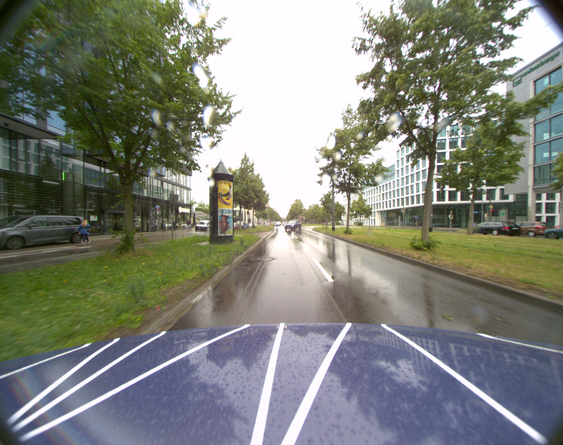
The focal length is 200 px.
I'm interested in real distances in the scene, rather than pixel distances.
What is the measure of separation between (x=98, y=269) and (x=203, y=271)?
11.8 feet

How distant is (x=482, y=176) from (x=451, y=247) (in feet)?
35.4

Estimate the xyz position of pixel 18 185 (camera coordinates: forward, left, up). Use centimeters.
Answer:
(1408, 1884, 277)

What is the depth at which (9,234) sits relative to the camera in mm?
10385

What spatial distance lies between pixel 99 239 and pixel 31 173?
6.62m

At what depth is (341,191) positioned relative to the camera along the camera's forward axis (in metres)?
18.0

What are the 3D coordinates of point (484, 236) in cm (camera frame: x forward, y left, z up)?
(1670, -1702, -98)

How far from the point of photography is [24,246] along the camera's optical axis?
1091 centimetres

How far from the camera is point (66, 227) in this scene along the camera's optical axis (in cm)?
1304

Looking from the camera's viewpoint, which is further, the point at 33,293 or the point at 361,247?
the point at 361,247

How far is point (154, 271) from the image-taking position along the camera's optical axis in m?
5.67

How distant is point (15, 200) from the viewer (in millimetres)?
14074

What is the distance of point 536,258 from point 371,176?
9.63 m

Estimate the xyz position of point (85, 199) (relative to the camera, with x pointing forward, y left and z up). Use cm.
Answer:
(1891, 1883, 245)

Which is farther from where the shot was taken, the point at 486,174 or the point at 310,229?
the point at 310,229

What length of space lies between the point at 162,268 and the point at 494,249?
14.2 meters

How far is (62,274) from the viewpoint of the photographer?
5587mm

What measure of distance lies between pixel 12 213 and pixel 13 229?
583cm

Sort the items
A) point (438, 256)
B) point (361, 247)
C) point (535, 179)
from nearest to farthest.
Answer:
point (438, 256), point (361, 247), point (535, 179)

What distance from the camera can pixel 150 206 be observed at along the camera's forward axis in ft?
103

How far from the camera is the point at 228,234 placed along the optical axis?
40.4ft

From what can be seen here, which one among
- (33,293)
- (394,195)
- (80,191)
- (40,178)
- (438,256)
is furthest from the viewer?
(394,195)

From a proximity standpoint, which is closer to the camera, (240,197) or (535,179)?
(240,197)
